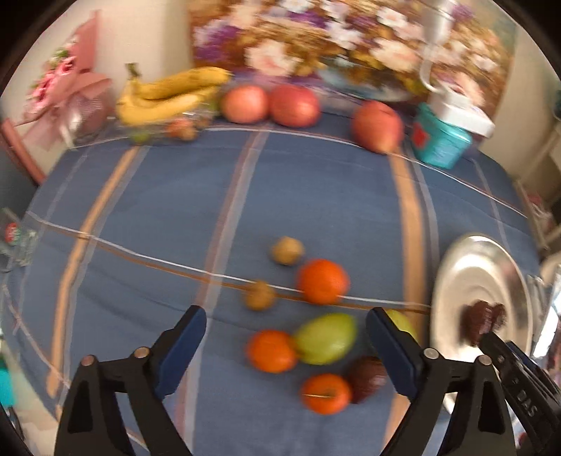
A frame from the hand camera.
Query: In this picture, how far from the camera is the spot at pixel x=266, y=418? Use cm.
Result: 14.0
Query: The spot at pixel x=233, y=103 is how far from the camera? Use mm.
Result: 262
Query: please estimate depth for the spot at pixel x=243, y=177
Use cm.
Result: 24.3
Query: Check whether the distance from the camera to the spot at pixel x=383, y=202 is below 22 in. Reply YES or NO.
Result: YES
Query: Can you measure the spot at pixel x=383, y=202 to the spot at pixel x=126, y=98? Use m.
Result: 0.433
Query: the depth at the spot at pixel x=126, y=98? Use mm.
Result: 224
